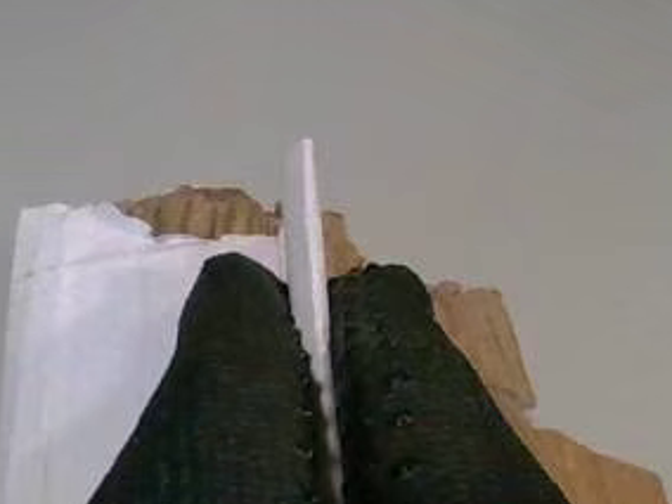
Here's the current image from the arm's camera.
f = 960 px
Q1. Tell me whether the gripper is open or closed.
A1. Nearly closed, on a thin white piece.

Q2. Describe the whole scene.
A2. Two dark, textured gripper fingers reach in from the bottom with a thin, pale strip standing between them. Behind them lie a white sheet-like piece and torn brown cardboard with ragged edges. The surrounding background is plain grey.

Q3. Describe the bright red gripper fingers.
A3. The fingers are black, not red.

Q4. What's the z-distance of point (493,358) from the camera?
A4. 7.6 inches or so.

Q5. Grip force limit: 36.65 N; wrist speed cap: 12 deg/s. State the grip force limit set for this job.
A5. 36.65 N

